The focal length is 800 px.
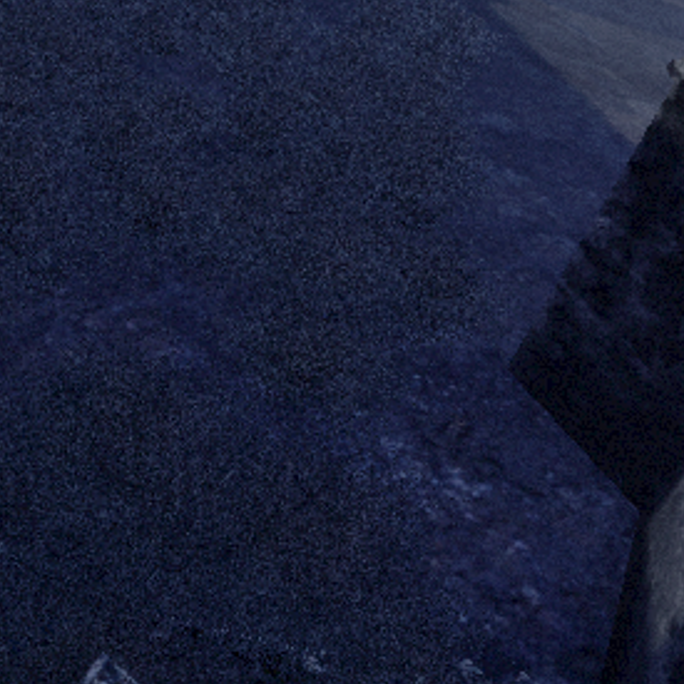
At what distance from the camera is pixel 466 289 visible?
5.76 meters

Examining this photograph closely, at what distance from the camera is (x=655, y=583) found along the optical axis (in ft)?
12.1

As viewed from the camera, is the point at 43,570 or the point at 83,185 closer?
the point at 43,570

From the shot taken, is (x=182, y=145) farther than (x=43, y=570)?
Yes

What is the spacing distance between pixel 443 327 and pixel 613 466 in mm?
1438

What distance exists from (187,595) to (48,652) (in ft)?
1.88

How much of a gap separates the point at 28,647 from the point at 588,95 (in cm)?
1088

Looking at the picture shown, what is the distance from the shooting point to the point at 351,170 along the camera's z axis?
6.33m

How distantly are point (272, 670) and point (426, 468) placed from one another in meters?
1.70

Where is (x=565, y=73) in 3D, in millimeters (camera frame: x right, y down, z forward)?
(3405, -4050, 12036)

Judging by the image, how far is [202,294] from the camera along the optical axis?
17.0ft

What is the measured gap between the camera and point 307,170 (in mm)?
5837

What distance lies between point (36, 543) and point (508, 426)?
2911 millimetres

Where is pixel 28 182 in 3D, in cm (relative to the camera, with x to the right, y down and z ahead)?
(-198, -100, 517)

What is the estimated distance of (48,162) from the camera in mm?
5211

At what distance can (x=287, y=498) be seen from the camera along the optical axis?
339cm

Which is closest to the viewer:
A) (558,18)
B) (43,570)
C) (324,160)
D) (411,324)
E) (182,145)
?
(43,570)

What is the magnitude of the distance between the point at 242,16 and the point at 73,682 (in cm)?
702

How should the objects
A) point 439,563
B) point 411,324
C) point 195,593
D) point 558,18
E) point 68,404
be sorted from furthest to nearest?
point 558,18, point 411,324, point 439,563, point 68,404, point 195,593

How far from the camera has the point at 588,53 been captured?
44.1 feet

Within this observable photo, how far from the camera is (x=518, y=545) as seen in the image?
425cm

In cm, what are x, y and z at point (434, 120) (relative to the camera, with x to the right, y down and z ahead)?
(91, -215, 779)

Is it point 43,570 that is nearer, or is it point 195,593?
point 43,570
